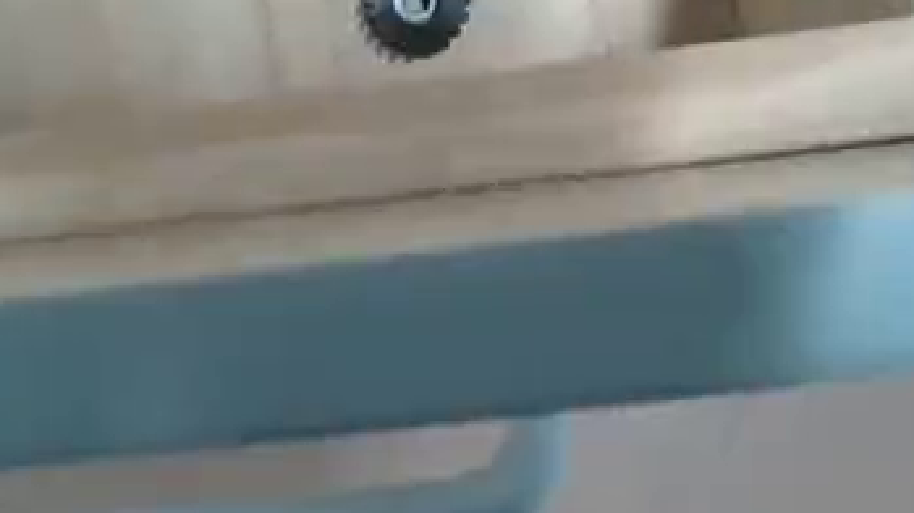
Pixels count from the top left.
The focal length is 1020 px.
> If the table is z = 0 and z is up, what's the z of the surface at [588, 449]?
0.0 centimetres.
